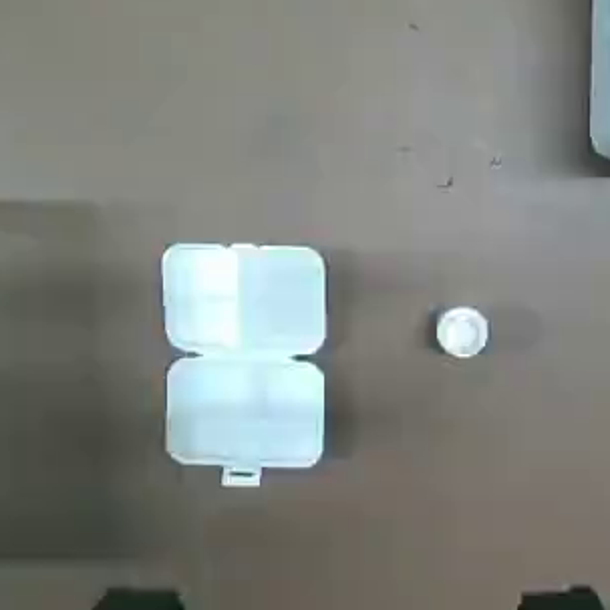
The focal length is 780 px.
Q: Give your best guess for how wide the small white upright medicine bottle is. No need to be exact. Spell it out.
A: Thirty-three millimetres.
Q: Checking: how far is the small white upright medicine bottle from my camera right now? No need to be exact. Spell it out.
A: Five hundred seven millimetres.
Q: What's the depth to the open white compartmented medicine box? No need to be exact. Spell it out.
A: Five hundred forty-one millimetres.
